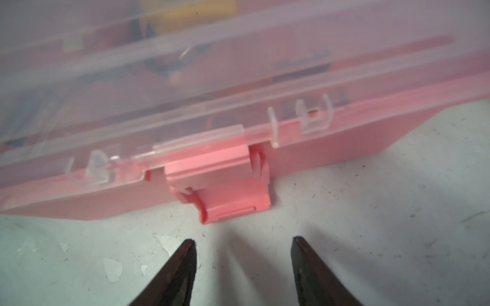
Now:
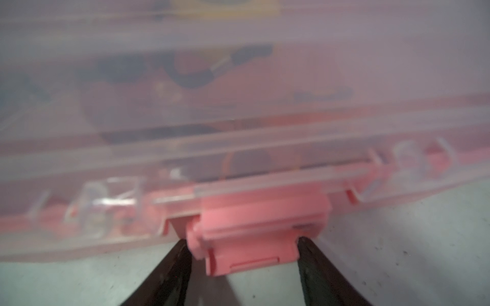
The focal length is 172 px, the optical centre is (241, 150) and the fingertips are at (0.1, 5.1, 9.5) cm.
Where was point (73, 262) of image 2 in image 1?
[111, 220]
